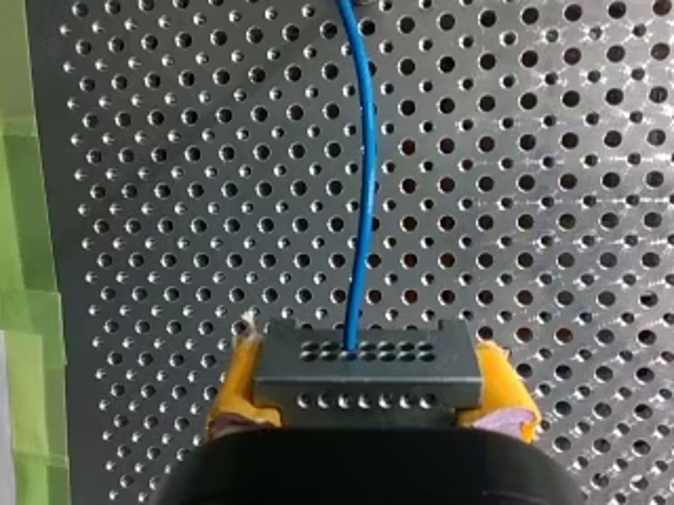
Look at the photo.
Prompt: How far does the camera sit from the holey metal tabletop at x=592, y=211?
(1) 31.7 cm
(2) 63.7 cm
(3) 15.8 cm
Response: 1

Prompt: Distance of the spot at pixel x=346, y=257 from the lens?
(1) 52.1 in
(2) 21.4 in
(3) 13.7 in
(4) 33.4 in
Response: 3

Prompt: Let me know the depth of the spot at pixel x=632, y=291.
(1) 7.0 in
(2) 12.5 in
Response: 2

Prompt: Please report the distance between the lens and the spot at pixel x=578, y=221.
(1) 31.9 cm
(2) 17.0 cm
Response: 1

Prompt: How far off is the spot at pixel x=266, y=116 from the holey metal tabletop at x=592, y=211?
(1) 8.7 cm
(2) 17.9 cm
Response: 2

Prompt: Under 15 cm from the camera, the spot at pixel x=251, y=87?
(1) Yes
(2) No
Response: 2

